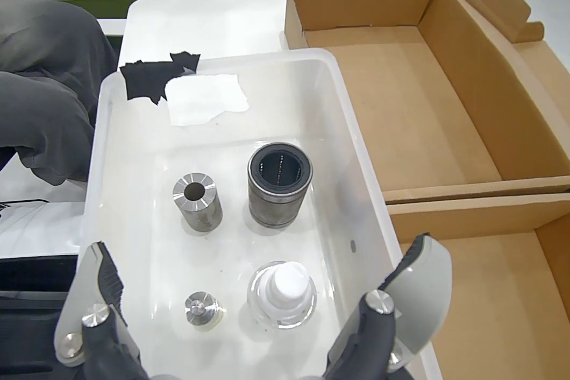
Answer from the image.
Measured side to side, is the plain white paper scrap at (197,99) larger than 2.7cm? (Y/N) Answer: Y
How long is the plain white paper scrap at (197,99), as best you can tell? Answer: Around 71mm, longest side.
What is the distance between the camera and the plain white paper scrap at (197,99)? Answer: 240mm from the camera.
